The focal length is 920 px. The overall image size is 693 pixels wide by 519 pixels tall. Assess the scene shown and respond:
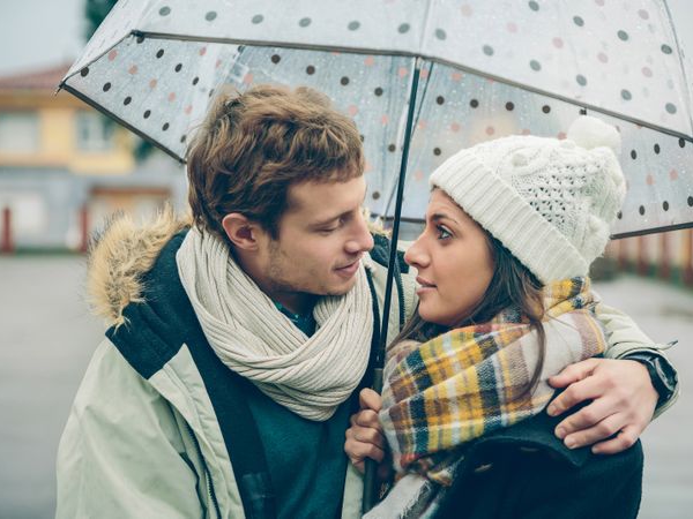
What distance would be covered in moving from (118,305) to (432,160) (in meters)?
1.27

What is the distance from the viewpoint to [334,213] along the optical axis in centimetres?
229

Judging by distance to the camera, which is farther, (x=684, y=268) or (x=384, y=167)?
(x=684, y=268)

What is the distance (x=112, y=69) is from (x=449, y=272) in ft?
4.10

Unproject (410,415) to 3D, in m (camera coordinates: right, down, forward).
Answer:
(0.14, 0.35, 2.09)

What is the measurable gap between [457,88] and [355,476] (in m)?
1.43

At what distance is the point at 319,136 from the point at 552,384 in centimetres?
81

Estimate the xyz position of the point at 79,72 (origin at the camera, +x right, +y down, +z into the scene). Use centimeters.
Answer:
(-73, -52, 255)

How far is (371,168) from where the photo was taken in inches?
124

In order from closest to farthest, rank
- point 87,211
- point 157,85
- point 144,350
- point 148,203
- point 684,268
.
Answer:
point 144,350 → point 157,85 → point 684,268 → point 87,211 → point 148,203

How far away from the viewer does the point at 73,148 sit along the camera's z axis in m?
40.0

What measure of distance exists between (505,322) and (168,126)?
1.33m

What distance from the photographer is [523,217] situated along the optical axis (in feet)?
7.05

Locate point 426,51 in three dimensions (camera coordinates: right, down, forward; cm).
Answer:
(16, -42, 187)

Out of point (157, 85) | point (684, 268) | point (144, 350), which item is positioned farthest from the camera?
point (684, 268)

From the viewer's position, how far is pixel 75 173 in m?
39.7

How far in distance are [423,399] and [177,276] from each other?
70 cm

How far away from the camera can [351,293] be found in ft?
7.98

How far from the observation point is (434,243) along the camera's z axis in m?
2.26

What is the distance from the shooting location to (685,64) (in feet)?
7.57

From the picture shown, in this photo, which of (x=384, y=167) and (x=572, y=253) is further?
(x=384, y=167)

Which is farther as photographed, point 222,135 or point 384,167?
point 384,167

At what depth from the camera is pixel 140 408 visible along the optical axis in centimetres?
212
